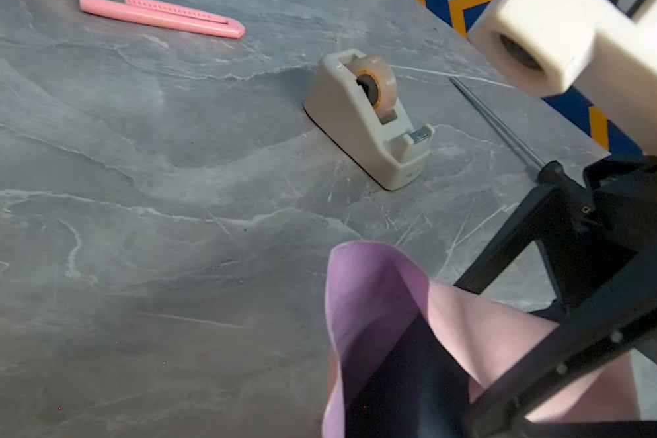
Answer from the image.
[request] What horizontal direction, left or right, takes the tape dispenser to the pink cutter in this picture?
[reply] left
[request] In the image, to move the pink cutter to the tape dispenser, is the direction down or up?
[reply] down
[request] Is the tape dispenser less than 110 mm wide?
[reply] yes
